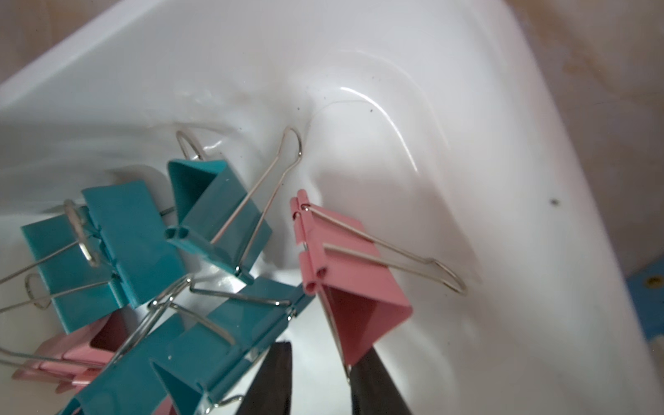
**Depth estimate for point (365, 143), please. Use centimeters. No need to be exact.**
I'd estimate 12 cm.

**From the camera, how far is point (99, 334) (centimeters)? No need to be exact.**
About 13 cm.

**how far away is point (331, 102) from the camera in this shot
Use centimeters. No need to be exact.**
It's 12 cm away.

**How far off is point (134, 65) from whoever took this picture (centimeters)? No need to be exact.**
I'd estimate 7 cm.

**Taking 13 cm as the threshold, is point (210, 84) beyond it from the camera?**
nope

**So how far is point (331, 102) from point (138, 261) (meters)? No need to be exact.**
Just about 0.10 m.

